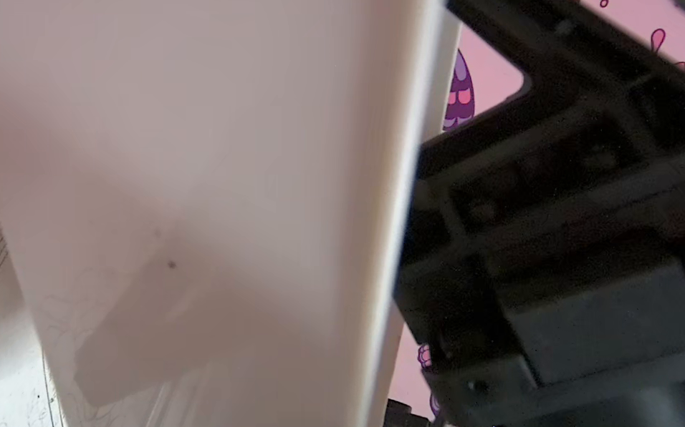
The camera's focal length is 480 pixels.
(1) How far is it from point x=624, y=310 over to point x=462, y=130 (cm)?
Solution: 4.0
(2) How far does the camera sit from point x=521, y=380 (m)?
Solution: 0.108
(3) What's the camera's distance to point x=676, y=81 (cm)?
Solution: 10.0
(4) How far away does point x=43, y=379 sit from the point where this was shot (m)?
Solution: 0.163
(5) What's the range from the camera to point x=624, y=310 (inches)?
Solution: 4.0
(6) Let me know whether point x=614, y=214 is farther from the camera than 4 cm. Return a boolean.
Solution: True
